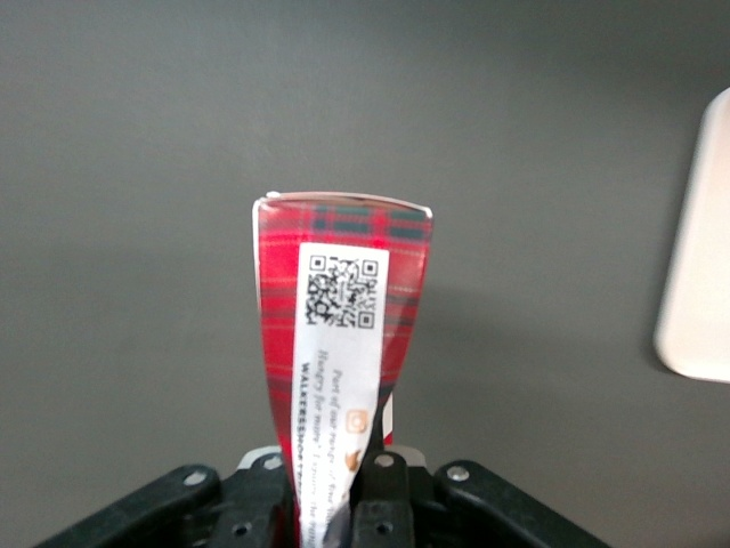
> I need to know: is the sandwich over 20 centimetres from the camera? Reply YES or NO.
I don't see a sandwich.
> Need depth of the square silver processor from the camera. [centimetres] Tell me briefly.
This photo doesn't show any square silver processor.
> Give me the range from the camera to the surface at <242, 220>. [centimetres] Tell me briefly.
It's about 39.3 centimetres away.
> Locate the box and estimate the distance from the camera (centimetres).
<343, 309>, 9.5 centimetres
